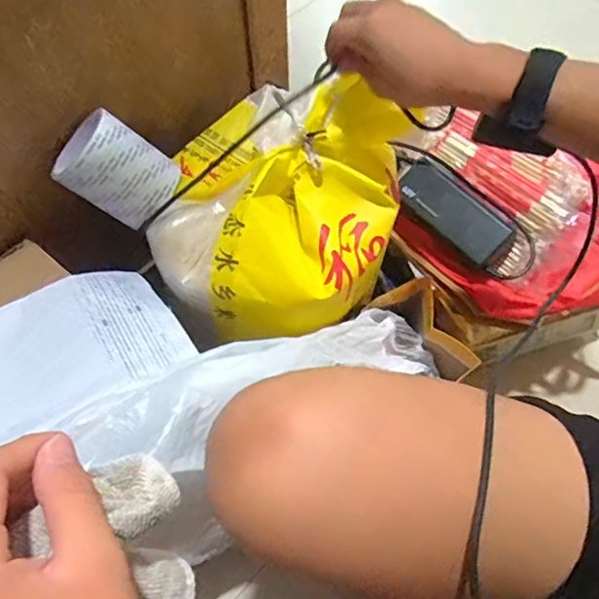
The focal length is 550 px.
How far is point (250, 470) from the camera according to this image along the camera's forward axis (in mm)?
308

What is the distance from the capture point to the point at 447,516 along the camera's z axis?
33.8cm

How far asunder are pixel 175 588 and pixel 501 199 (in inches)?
24.00

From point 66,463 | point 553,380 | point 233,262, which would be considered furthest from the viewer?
point 553,380

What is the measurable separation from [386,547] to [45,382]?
38.5cm

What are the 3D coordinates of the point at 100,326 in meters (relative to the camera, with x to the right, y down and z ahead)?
(-0.207, 0.028, 0.575)

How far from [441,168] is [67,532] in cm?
64.1

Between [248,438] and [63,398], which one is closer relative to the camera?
[248,438]

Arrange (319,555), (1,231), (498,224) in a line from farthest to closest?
(498,224)
(1,231)
(319,555)

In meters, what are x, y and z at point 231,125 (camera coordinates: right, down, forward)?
(-0.080, -0.205, 0.650)

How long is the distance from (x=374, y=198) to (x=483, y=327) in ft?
0.913

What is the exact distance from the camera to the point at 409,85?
455 millimetres

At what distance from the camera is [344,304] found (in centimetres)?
57.8

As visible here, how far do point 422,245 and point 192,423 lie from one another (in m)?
0.422

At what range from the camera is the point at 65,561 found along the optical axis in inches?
7.86

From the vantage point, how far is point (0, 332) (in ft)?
1.889

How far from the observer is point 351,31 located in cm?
46.0

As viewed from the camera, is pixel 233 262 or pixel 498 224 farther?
pixel 498 224

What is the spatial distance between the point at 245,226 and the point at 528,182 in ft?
1.303

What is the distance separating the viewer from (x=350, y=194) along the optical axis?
1.821 ft

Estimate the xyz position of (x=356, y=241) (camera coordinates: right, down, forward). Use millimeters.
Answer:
(57, -58, 550)

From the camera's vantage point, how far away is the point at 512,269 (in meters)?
0.713
